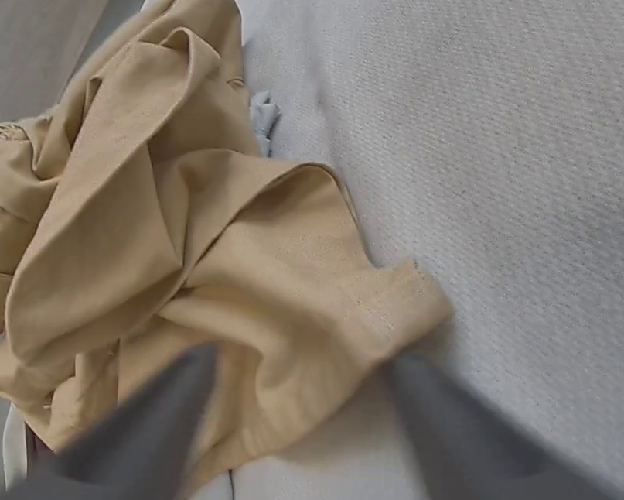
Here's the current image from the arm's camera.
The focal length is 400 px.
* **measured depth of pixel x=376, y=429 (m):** 0.110
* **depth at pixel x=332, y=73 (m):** 0.158
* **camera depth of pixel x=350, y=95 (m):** 0.145
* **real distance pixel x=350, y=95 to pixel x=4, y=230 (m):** 0.156
